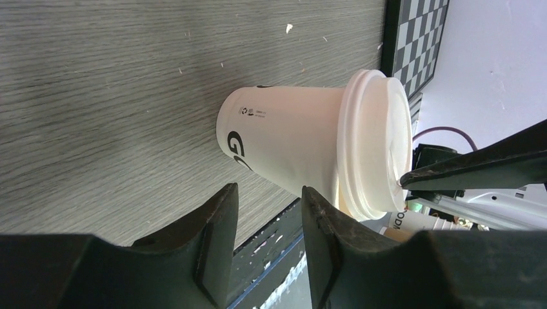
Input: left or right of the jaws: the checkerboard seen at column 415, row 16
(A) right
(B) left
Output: (A) right
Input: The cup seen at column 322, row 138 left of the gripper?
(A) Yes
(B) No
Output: (B) No
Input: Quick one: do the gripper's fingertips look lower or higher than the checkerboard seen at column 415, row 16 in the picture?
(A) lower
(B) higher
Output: (A) lower
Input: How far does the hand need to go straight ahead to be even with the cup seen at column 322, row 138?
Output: 18 millimetres
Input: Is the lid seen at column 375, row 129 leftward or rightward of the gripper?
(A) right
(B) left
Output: (A) right
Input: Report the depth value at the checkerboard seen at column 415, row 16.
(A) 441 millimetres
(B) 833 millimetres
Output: (A) 441 millimetres
